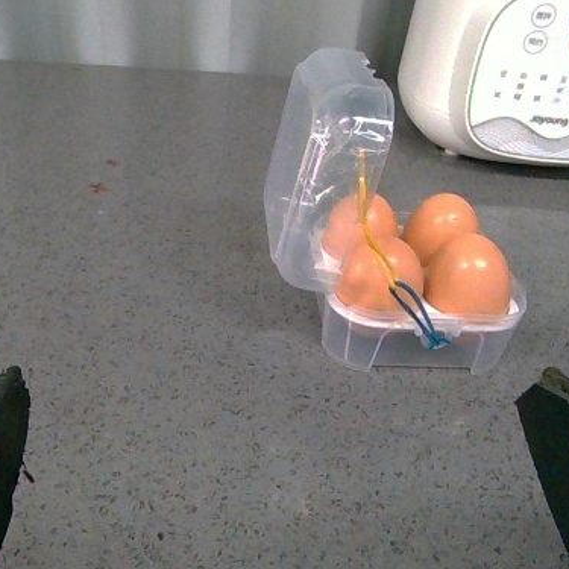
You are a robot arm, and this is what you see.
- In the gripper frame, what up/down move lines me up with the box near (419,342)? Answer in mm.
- down by 113mm
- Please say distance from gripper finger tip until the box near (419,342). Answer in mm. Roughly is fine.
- 216mm
